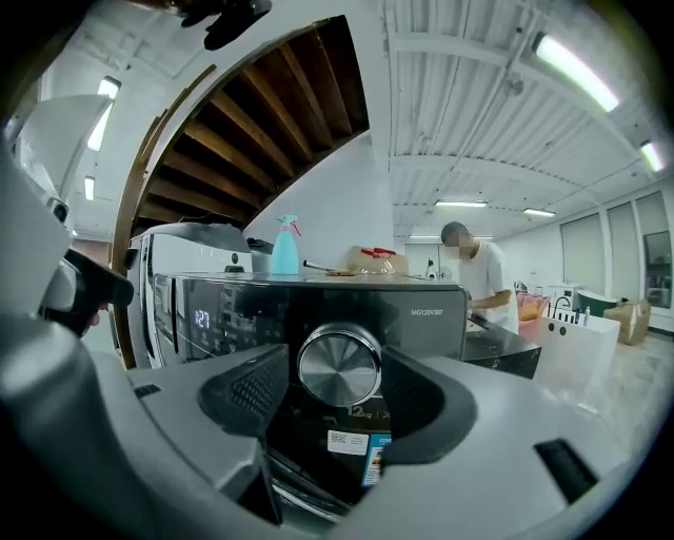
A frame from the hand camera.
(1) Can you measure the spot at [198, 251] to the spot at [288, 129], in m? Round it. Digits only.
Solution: 1.4
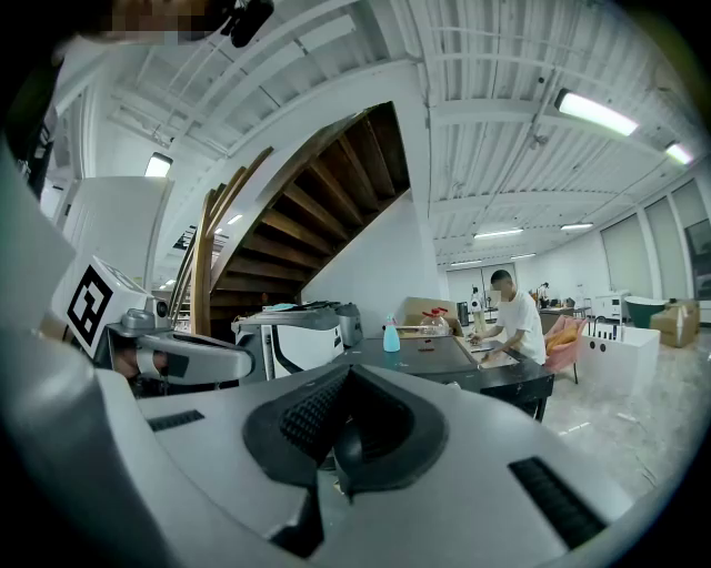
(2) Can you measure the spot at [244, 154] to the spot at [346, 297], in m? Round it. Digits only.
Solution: 2.0
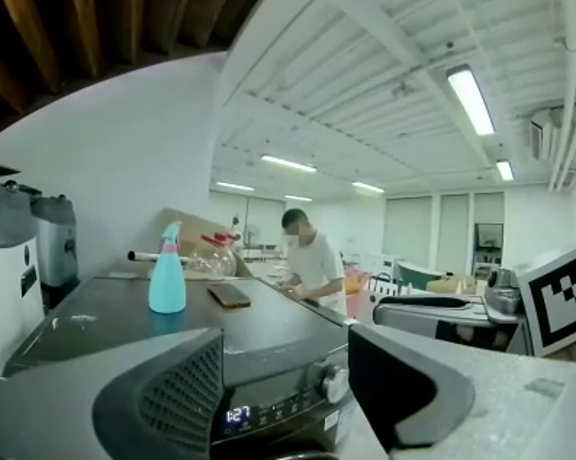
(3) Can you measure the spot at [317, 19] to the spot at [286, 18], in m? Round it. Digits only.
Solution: 0.4
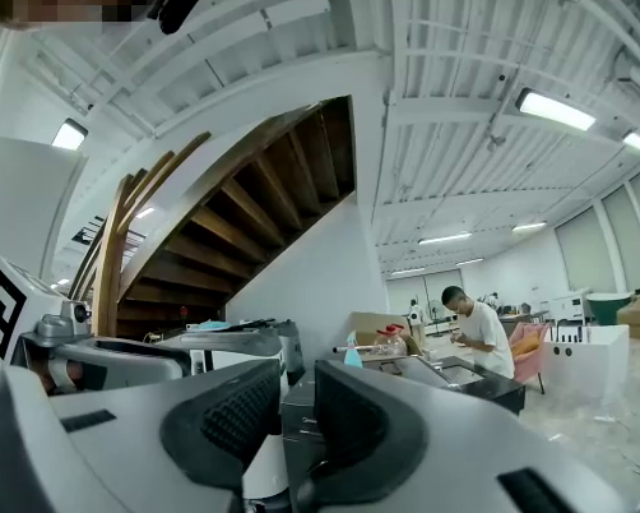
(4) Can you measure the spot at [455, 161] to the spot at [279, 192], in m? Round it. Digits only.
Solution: 2.3
